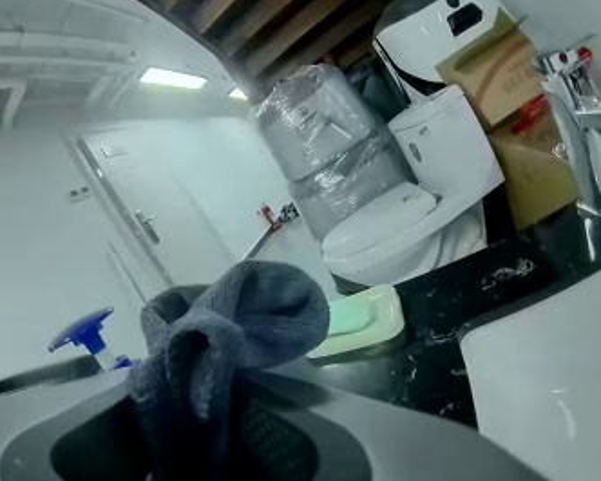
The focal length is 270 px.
Query: Which is at a greater distance from the camera, the spot at pixel 346,257 or the spot at pixel 33,111?
Result: the spot at pixel 33,111
Query: what is the distance from camera to the spot at pixel 174,216 minus the distance to the spot at pixel 17,207
Result: 129 cm
Query: Which sits further from the lens, the spot at pixel 270,178 or the spot at pixel 84,13?
Result: the spot at pixel 270,178
Query: what depth is the spot at pixel 53,98 at
Result: 157 cm
